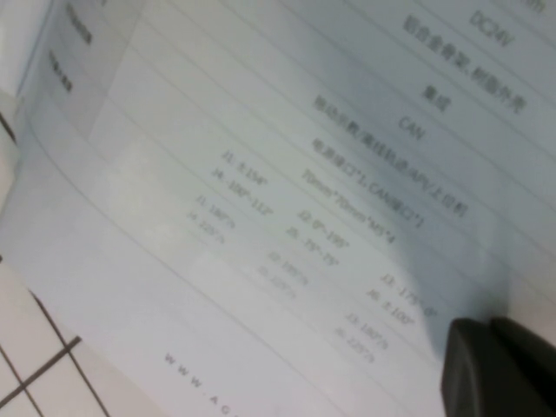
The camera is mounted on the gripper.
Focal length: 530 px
camera-to-point at column 485, row 335 distance (mm) = 106
camera range to the point at column 17, row 341 (mm) = 243
farther from viewpoint the point at column 452, row 334 vs the point at column 82, row 400 = point at column 82, row 400
which nearer the point at column 51, row 358 or the point at column 522, row 353 = point at column 522, row 353
the point at column 552, row 135 depth estimate (mm) = 110
the point at column 452, row 334 distance from the point at column 552, row 135 (mm) = 46
